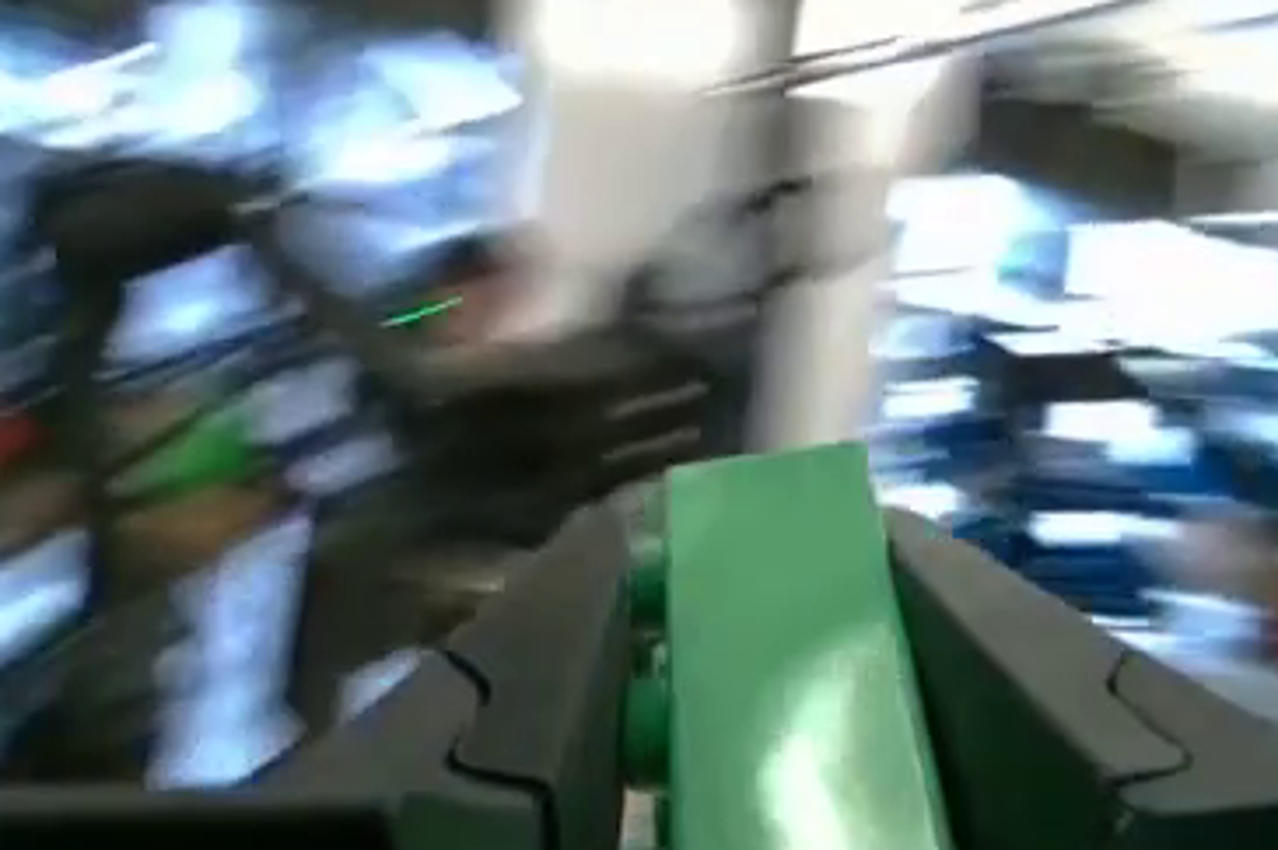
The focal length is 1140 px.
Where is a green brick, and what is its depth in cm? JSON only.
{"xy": [793, 708], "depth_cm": 8.2}
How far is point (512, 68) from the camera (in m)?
3.501
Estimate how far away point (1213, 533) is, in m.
4.014
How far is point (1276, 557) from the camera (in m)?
3.985
